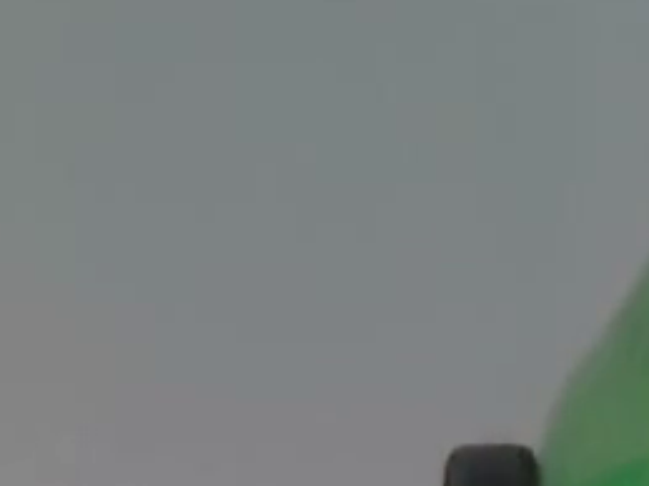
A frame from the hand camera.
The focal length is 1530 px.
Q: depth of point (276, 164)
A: 354 millimeters.
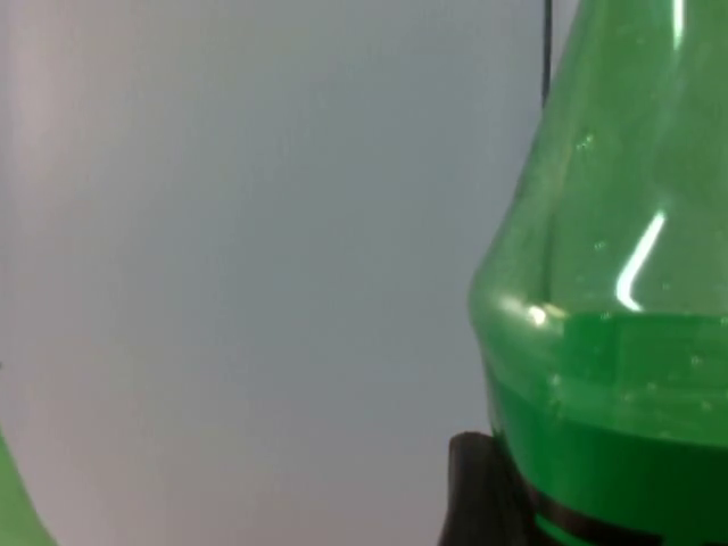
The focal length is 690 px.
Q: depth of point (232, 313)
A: 375 millimeters.
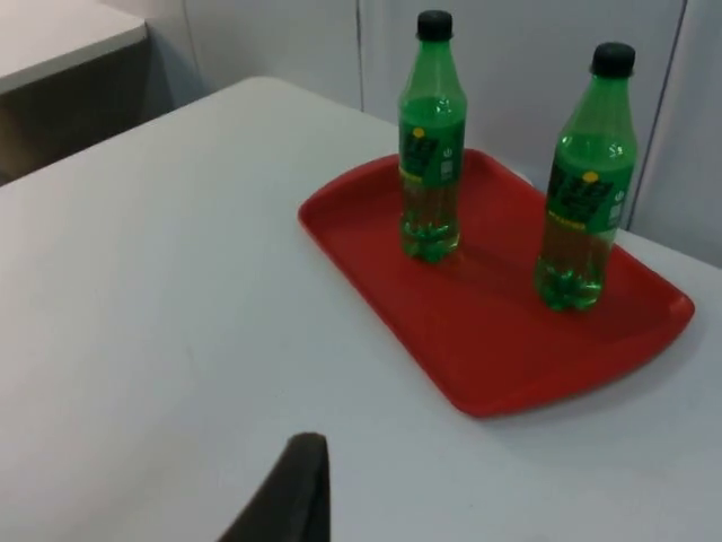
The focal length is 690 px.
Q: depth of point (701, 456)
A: 522 millimeters.
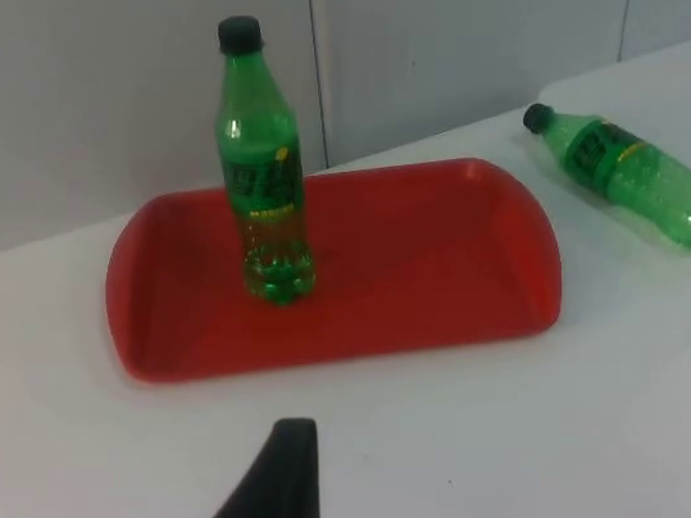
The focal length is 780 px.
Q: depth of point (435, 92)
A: 887 millimeters.
